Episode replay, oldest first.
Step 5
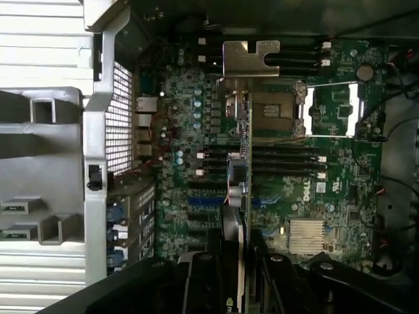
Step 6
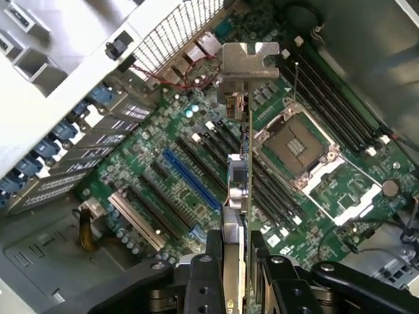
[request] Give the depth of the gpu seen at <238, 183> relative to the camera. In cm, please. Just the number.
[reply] 15.0
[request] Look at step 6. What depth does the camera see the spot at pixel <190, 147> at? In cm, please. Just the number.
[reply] 33.3
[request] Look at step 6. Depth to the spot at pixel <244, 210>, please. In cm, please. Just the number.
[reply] 14.9
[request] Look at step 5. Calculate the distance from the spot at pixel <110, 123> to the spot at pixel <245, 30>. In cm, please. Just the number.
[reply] 19.6
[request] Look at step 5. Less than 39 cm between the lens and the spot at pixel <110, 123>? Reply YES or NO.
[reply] YES
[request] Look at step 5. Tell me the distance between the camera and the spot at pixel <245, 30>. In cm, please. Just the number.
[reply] 33.9
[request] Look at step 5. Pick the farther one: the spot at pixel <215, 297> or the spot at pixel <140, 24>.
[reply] spot at pixel <140, 24>
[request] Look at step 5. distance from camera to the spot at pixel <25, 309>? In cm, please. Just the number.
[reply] 39.8
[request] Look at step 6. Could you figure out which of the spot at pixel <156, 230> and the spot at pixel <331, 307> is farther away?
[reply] spot at pixel <156, 230>
